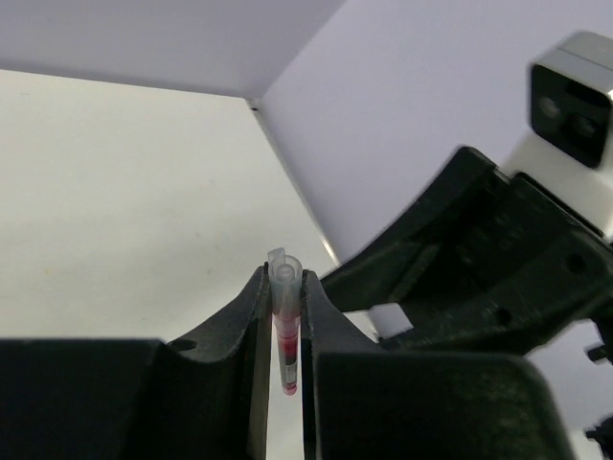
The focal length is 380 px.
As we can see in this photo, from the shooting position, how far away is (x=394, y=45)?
0.716m

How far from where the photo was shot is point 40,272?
0.426 metres

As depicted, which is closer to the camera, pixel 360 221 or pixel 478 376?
pixel 478 376

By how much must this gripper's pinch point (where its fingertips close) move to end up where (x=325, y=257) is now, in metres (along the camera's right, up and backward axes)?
(0.048, -0.035, -0.650)

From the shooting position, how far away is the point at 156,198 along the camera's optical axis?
1.897 feet

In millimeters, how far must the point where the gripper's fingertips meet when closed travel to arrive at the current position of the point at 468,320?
76

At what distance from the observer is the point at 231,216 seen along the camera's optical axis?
669 millimetres

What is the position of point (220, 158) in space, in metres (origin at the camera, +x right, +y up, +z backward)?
(-0.162, 0.142, -0.722)

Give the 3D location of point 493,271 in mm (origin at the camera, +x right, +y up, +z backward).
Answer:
(90, -19, -178)

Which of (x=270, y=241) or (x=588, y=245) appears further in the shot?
(x=270, y=241)

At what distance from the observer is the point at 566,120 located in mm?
154

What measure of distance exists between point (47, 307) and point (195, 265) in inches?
7.91

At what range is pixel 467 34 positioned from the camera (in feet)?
2.102

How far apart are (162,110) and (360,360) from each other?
730 mm

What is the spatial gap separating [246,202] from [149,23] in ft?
1.070

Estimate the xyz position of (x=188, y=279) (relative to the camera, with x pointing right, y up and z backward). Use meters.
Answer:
(-0.172, -0.069, -0.552)

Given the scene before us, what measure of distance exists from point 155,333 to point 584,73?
1.619 feet

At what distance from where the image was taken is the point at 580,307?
140 mm

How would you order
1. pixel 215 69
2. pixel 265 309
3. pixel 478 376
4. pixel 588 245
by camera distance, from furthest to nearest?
pixel 215 69 → pixel 588 245 → pixel 265 309 → pixel 478 376

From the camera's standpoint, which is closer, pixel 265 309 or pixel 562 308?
pixel 265 309

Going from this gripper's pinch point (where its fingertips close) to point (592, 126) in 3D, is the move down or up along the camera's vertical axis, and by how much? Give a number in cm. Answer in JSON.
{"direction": "up", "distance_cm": 5.9}

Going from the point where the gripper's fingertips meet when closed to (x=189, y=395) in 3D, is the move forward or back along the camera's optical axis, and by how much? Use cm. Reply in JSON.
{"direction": "back", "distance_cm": 10.0}

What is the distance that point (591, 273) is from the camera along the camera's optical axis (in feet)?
0.445

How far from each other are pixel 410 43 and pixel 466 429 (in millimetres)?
785

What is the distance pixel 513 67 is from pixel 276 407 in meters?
0.660

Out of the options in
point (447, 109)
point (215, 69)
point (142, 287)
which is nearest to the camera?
point (142, 287)

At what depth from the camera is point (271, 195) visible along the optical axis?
77.3cm
